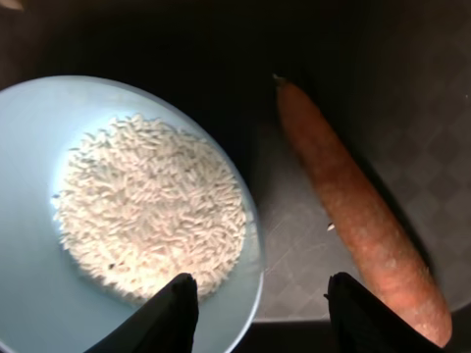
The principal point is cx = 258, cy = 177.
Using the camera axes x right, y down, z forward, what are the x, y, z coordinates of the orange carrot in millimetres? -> (53, 36, 125)
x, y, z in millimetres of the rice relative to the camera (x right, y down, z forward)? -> (-47, 16, 138)
